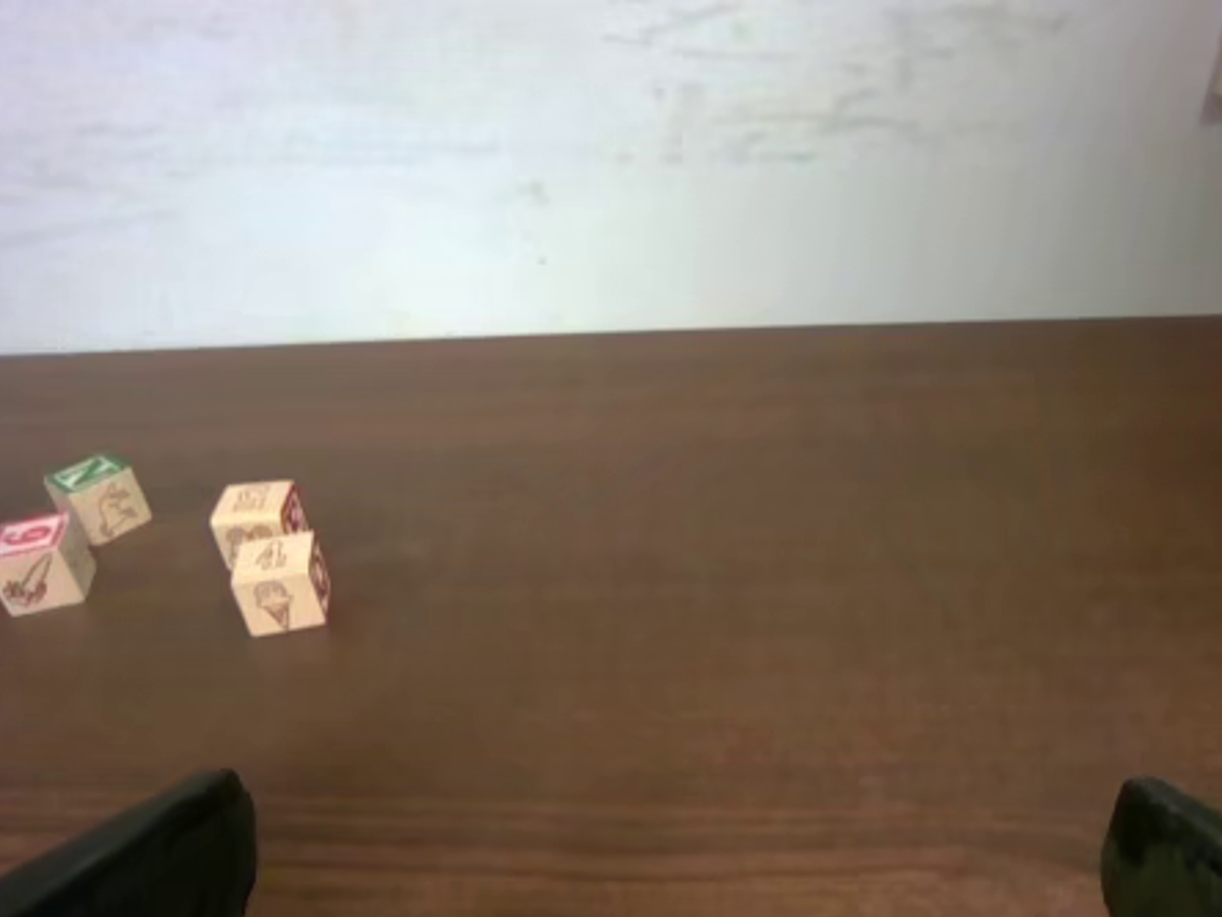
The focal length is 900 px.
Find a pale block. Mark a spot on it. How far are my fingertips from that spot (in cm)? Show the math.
Where the fingertips would meet: at (672, 820), depth ≈ 9.5 cm
Pale block: at (282, 587), depth ≈ 36.1 cm
Ahead = object depth - fingertip depth = 36.1 - 9.5 = 26.6 cm
Right of the fingertips ≈ -15.9 cm
Down from the fingertips ≈ 0.4 cm
Distance = sqrt(ahead^2 + right^2 + down^2) = sqrt(26.6^2 + (-15.9)^2 + 0.4^2) = 31.0 cm
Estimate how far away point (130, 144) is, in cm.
55.4
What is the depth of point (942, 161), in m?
0.563
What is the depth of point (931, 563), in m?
0.400
